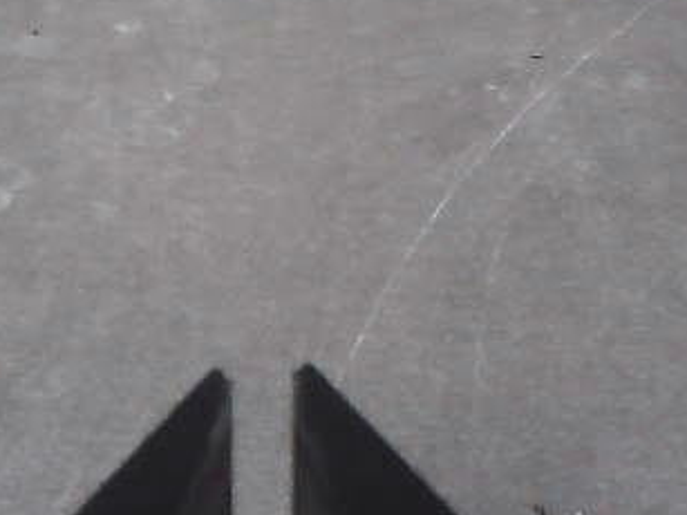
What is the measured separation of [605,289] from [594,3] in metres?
0.233

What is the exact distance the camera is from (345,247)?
342mm

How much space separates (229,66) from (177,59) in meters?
0.023

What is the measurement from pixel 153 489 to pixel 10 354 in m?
0.208

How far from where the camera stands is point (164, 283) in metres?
0.317

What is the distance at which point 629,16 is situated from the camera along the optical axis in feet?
1.677

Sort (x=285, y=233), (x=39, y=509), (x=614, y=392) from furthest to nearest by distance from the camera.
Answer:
(x=285, y=233)
(x=614, y=392)
(x=39, y=509)

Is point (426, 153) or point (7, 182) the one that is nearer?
point (7, 182)

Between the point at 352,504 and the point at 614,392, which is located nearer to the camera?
the point at 352,504

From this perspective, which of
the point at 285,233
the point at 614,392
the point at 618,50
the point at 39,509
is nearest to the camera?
the point at 39,509

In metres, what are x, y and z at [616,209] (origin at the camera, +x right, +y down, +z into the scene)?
(0.099, -0.018, 0.379)

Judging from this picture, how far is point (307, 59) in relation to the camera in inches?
17.41

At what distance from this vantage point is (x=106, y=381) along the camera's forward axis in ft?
0.928

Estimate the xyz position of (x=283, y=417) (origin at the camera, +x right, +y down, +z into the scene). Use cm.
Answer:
(-1.7, 4.4, 28.1)

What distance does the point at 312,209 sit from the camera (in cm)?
35.7

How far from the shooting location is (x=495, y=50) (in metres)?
0.469

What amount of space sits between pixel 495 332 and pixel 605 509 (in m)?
0.065

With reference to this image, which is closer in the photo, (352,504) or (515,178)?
(352,504)

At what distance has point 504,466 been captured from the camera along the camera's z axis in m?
0.278

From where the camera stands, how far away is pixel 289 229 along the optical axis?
1.136ft

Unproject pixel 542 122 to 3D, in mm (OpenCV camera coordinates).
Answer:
(82, -56, 421)

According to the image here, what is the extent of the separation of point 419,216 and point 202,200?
7.7cm

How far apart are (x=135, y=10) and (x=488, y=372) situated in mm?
259
